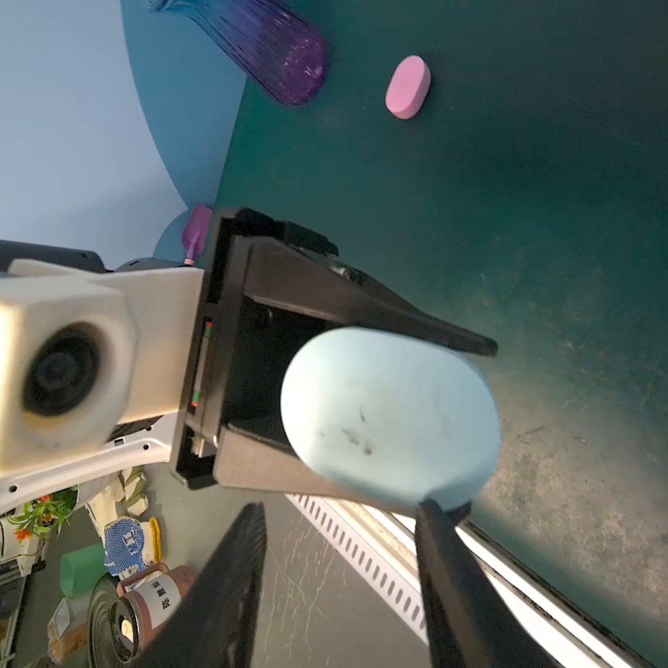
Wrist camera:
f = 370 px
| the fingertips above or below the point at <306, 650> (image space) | above |
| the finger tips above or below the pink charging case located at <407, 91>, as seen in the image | below |
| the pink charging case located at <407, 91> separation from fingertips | 44.4 cm |
